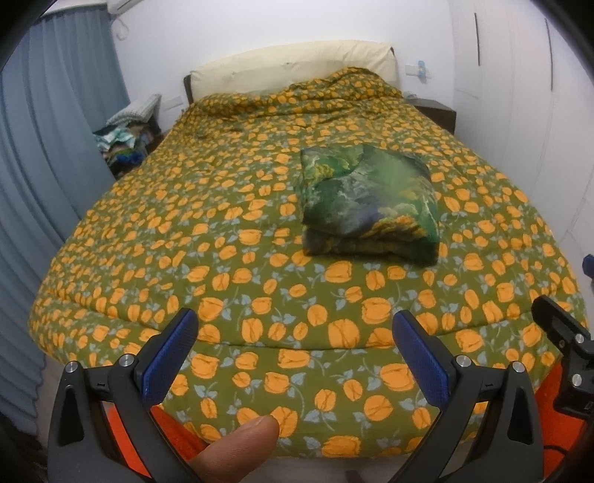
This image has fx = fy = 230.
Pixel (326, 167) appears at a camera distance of 0.408 m.
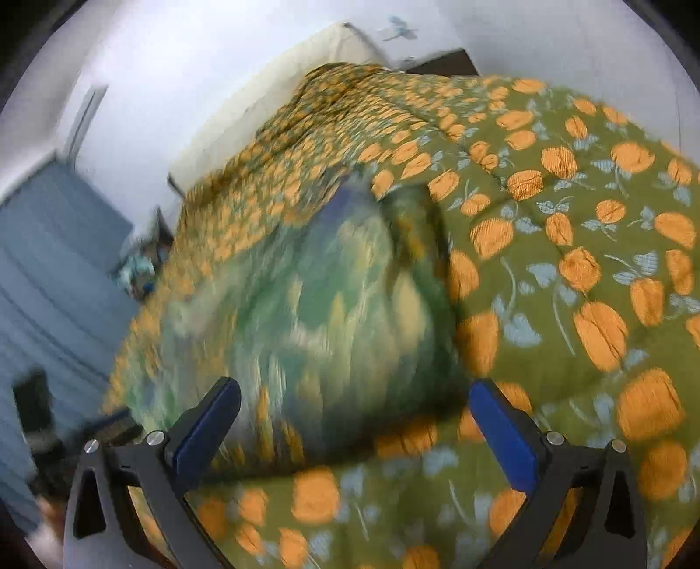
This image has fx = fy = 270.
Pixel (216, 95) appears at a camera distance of 1.223 m.
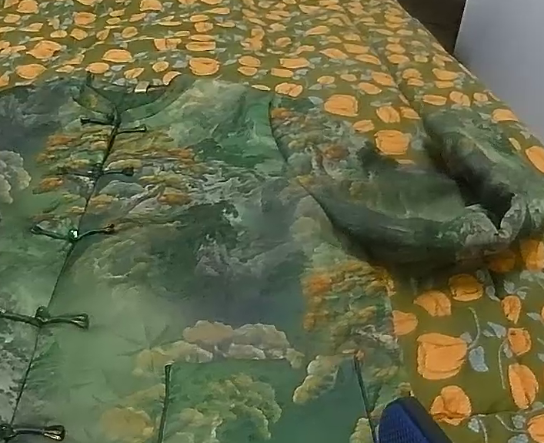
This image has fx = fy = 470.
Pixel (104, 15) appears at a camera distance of 0.851 m.
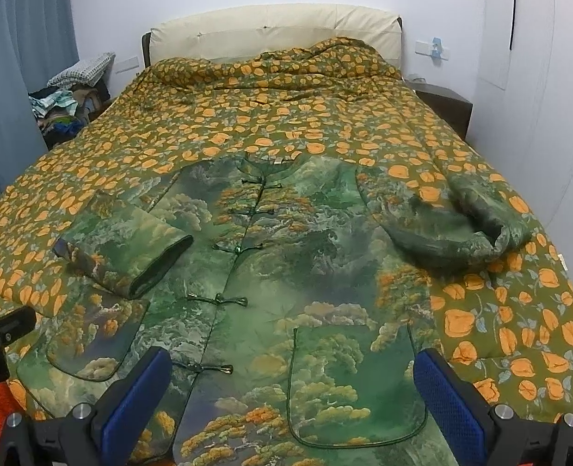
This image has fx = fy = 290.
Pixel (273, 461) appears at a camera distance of 0.198 m.
